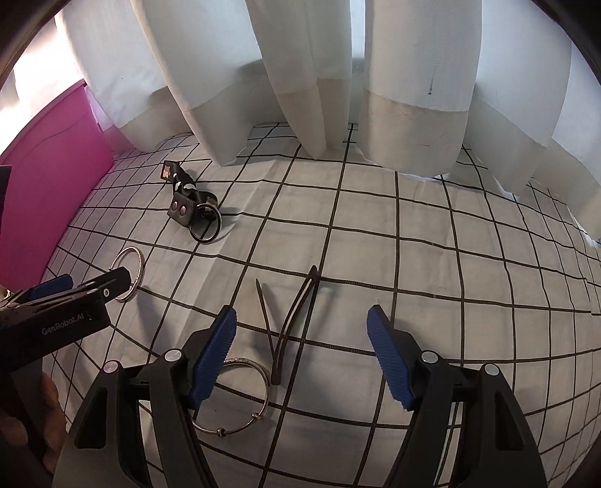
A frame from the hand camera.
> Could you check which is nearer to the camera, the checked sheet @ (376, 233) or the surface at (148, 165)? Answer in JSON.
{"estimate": "checked sheet @ (376, 233)"}
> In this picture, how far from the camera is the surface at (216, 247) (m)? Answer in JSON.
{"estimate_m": 0.154}
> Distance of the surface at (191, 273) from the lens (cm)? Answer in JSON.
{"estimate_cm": 14.5}
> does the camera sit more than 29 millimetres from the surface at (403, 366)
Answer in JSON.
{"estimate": true}
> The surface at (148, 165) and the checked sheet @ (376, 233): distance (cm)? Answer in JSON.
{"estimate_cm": 29.2}
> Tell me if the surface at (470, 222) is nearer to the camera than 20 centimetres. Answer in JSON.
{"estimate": true}
